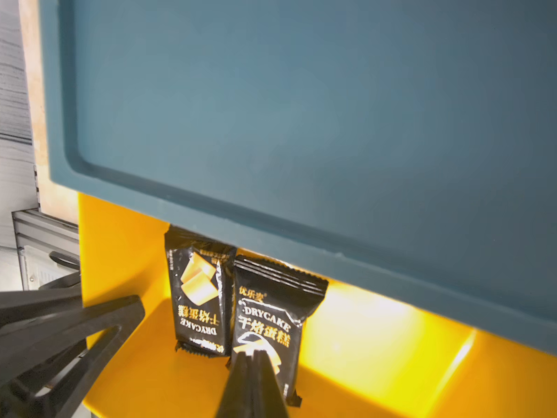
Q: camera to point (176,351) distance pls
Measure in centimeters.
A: Around 14.4 centimeters.
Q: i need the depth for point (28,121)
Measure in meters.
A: Depth: 0.409 meters.
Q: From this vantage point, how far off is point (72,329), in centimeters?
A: That's 9.7 centimeters.
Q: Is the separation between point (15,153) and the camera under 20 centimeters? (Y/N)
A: N
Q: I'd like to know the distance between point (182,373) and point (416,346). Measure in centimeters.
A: Around 13.9 centimeters.
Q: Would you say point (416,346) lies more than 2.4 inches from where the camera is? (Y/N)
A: Y
